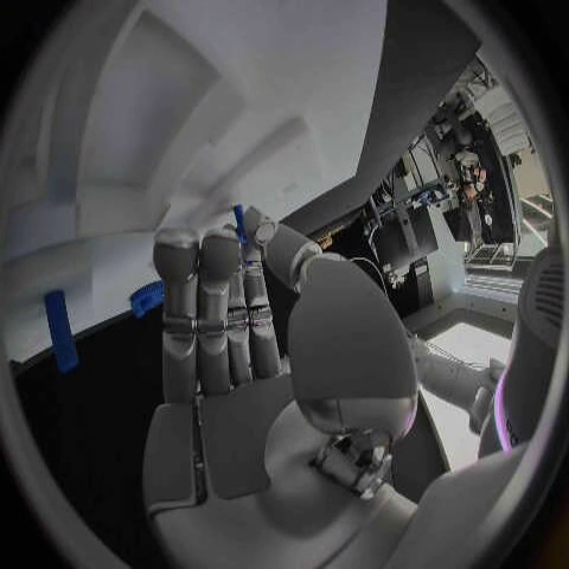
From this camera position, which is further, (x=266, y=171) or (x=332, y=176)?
(x=332, y=176)

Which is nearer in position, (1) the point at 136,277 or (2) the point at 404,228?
(1) the point at 136,277

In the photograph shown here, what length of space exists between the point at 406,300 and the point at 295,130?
3.591 meters

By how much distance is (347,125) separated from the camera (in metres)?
0.086

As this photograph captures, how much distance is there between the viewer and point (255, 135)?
69 millimetres

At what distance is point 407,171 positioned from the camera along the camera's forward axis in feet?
2.829

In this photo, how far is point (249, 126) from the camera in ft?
0.203

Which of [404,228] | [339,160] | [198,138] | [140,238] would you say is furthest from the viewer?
[404,228]

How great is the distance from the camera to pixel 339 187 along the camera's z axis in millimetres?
230

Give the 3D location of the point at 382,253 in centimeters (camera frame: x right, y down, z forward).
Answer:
(83.6, -20.0, 113.1)

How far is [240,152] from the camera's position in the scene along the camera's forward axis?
7.5cm

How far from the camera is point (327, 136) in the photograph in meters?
0.094

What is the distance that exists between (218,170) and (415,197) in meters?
1.419

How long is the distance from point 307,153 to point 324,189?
11.1 centimetres

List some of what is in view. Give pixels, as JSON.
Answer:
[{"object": "thin blue peg", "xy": [241, 222]}, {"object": "blue bar", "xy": [56, 330]}]

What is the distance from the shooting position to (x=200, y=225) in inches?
4.98

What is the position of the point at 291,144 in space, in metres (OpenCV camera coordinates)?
(0.007, -0.069, 0.084)

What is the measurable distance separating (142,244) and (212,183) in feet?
0.234
